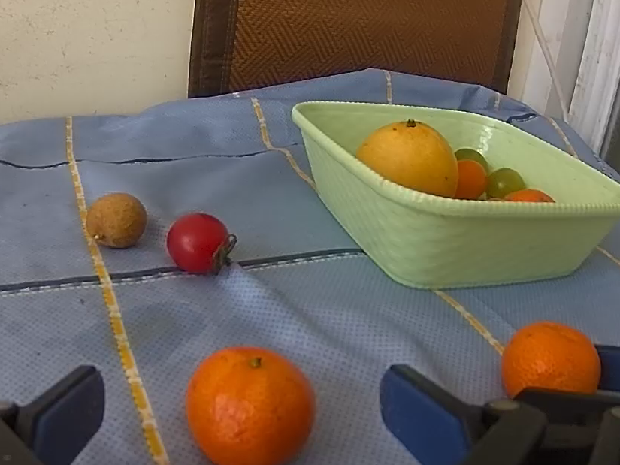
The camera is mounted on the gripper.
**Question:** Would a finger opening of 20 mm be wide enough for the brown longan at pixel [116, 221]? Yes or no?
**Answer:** No.

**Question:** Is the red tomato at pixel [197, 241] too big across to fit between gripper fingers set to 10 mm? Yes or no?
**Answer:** Yes.

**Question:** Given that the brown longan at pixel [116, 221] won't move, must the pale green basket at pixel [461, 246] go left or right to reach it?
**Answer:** Left.

